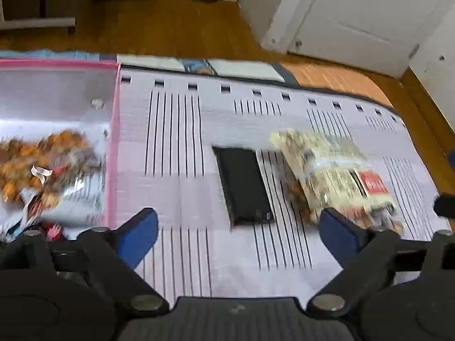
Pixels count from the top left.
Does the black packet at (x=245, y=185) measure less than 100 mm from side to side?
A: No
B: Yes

B

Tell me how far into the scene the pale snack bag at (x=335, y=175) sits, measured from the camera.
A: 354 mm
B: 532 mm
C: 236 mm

A

